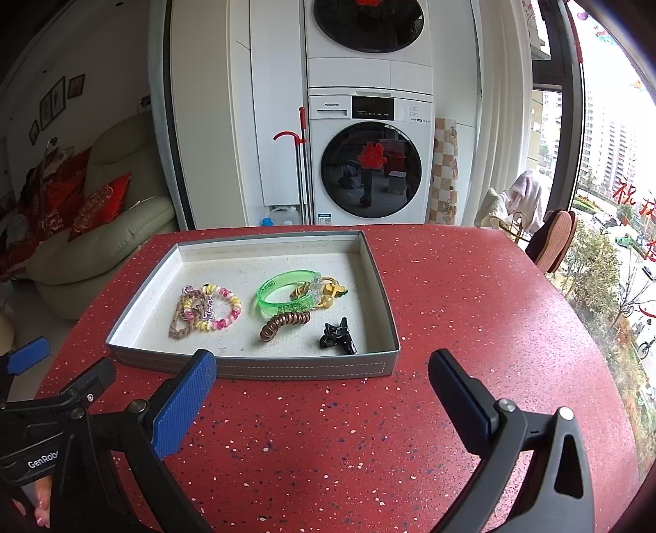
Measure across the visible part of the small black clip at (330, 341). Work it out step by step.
True size ≈ 3.1 cm
Edge pixels: (319, 345), (350, 335)
Apparent size = sqrt((350 - 319)^2 + (345 - 335)^2) = 33 px
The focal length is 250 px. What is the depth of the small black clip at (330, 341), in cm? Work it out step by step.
Distance from the camera = focal length * true size / apparent size = 250 * 3.1 / 33 = 23.5 cm
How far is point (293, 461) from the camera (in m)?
0.149
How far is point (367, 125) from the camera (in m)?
0.991
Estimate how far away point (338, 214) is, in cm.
127.7
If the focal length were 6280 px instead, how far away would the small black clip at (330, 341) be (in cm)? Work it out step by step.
Distance from the camera = focal length * true size / apparent size = 6280 * 3.1 / 33 = 589.9 cm
